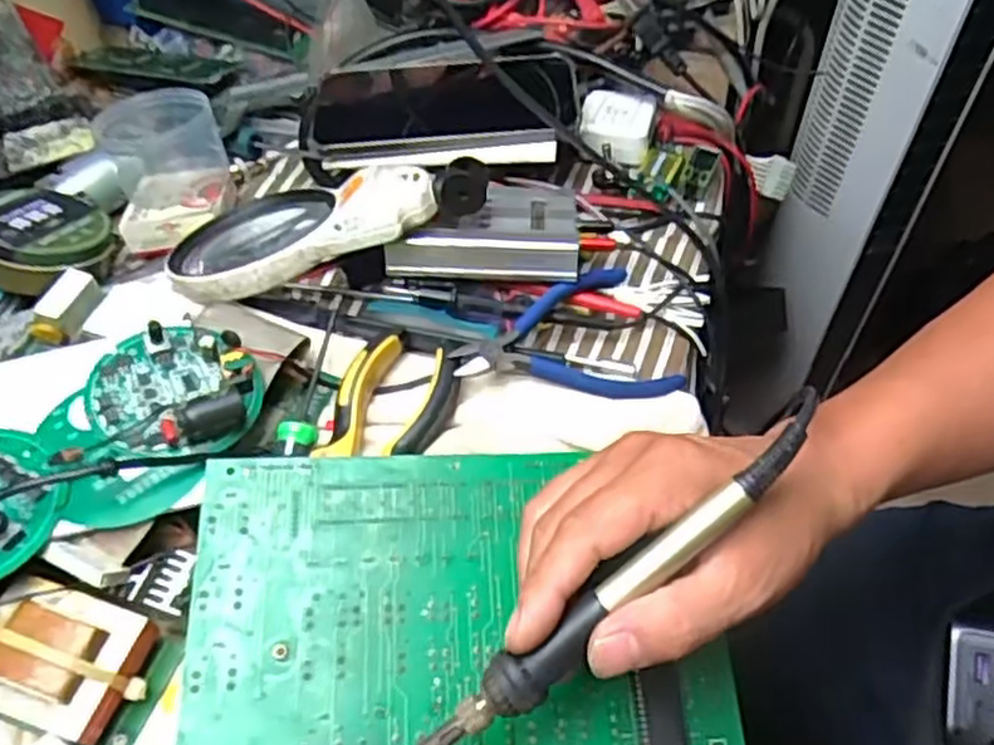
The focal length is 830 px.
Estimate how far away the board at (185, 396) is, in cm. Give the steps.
Opposite edges: (82, 390), (266, 390)
True span ≈ 8.2 cm
Span in the image = 266 − 82 = 184 px
Depth = focal length × true span ÷ span in the image = 830 × 8.2 ÷ 184 = 37.0 cm
